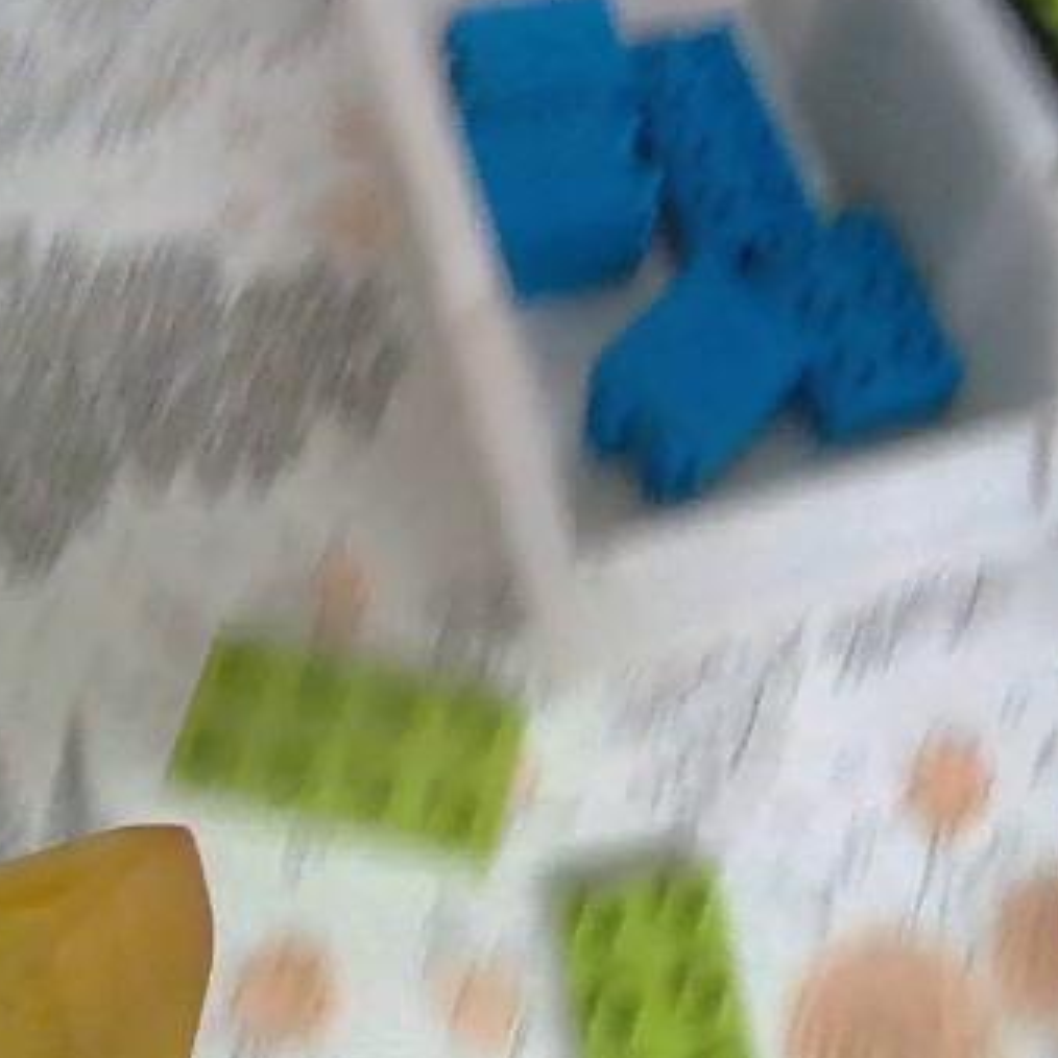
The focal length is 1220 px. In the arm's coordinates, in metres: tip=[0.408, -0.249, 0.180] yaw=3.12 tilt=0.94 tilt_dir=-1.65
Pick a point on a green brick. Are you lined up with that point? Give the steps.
Green brick: pixel (665, 1025)
Where the gripper would land if lowered straight down: (572, 987)
Offset right in the picture ~ 0.017 m
Offset up in the picture ~ -0.007 m
Picture right, in the arm's axes = (cos(yaw), sin(yaw)) = (cos(3.12), sin(3.12)) = (-1.000, 0.022)
Picture up, in the arm's axes = (-sin(yaw), cos(yaw)) = (-0.022, -1.000)
Move = offset right * picture right + offset up * picture up = 0.017 * (-1.000, 0.022) + (-0.007) * (-0.022, -1.000) = (-0.017, 0.007) m
New position = tip + move = (0.408, -0.249) + (-0.017, 0.007) = (0.391, -0.242) m
Distance to move = sqrt((-0.017)**2 + 0.007**2) = 0.018 m
Lined up (within 0.02 m)? 0.018 < 0.02, so yes
